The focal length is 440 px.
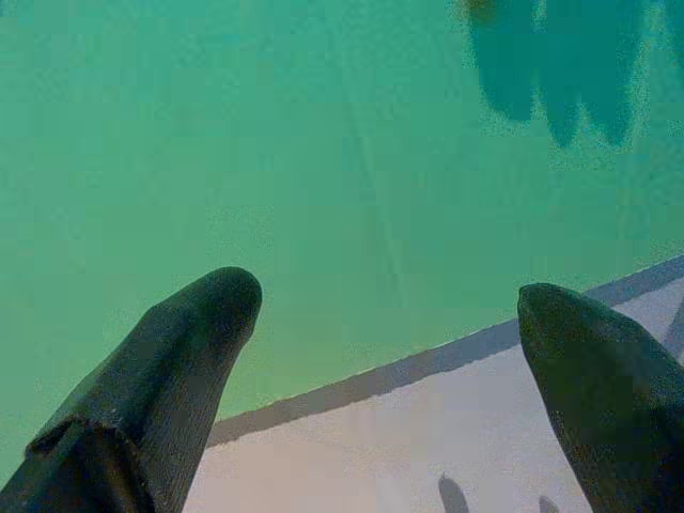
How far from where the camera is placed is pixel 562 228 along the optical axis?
213 mm

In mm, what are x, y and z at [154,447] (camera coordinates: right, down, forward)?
(-27, 27, 62)

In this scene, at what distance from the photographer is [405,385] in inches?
11.05

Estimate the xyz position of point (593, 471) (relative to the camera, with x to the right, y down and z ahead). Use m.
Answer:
(0.042, 0.036, 0.073)

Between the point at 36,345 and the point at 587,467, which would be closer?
the point at 587,467

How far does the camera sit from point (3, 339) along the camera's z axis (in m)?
0.188

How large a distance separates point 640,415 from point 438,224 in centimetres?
14.2

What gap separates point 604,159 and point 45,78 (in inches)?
8.59

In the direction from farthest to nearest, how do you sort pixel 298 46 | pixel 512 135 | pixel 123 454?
1. pixel 512 135
2. pixel 298 46
3. pixel 123 454

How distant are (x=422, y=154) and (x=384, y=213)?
0.097 feet

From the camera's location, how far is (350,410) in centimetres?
28.6

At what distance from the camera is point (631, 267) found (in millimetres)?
244

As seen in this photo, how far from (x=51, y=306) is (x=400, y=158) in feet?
0.519

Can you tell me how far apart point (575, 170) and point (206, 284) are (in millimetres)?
174

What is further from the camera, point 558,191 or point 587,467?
point 558,191

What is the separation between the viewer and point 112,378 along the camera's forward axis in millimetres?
62

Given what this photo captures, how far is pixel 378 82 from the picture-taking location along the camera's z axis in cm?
15.6

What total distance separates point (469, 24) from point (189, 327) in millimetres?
139

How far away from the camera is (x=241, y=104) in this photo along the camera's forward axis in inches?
5.93

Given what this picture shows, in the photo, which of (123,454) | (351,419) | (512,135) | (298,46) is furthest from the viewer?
(351,419)

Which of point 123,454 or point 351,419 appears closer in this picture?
point 123,454

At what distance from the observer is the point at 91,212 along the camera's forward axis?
0.162 meters

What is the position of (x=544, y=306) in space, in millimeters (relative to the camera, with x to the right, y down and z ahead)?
(41, 10, 90)
